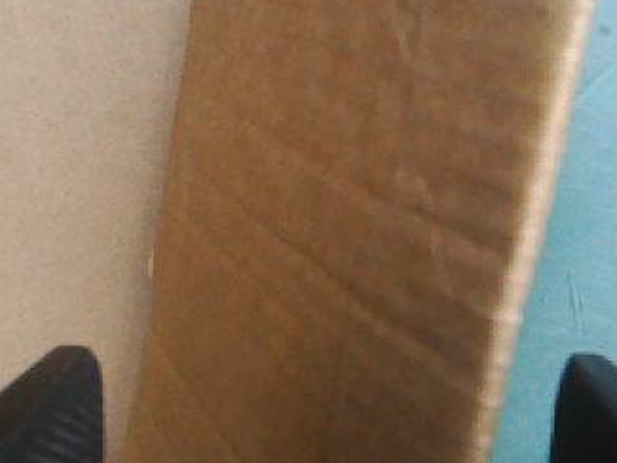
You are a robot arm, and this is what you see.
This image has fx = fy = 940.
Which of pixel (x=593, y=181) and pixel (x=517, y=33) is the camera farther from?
pixel (x=593, y=181)
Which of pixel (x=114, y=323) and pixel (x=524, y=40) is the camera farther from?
pixel (x=114, y=323)
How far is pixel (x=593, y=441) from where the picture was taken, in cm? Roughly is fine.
11cm
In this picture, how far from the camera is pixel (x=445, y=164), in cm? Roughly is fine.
10cm
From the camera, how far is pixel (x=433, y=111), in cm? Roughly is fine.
11cm
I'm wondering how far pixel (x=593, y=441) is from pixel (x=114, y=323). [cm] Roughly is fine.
12cm
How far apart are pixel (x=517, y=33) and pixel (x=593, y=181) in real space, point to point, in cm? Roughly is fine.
10cm
